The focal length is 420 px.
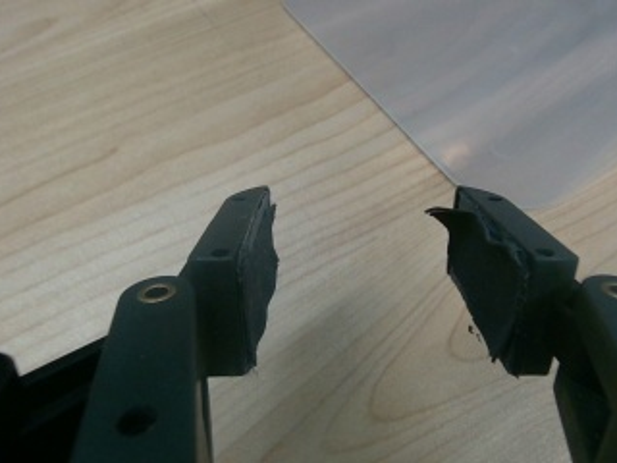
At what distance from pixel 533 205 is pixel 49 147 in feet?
0.612

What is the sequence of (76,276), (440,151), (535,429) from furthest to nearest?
(440,151) → (76,276) → (535,429)

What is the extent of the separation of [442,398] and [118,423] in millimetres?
97

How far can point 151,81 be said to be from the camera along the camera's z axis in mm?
184

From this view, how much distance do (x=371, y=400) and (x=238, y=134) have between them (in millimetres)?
111

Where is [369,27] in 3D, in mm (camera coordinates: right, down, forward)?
(30, -98, 200)

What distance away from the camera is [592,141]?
0.164 meters

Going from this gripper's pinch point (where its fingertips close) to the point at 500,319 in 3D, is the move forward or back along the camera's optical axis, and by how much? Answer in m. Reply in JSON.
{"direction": "back", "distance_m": 0.028}

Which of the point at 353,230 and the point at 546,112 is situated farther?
the point at 546,112

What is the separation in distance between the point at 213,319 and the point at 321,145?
102 millimetres

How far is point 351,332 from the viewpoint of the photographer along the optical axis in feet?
0.430

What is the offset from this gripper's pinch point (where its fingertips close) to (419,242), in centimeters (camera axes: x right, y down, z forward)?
(2.2, 0.2, 3.5)

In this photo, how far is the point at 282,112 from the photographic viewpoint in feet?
0.572

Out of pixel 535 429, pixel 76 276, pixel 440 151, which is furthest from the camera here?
pixel 440 151

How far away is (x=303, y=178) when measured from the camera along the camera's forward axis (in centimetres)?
15.9

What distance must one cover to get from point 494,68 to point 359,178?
3.51 inches

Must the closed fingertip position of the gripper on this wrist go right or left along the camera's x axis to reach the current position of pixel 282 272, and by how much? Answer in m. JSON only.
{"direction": "left", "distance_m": 0.025}

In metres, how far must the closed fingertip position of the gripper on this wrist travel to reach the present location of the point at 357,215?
0.041

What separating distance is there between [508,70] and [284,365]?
0.529ft

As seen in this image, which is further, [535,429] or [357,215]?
[357,215]

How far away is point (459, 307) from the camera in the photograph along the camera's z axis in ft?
0.440

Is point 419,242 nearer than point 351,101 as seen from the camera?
Yes

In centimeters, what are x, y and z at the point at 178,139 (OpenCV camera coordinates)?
(-5.1, -3.6, 16.8)

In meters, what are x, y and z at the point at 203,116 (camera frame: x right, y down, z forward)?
(-0.043, -0.047, 0.174)

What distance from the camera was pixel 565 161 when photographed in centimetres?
16.0

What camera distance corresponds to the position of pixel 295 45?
194 millimetres

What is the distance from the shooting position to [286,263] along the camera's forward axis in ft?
0.468
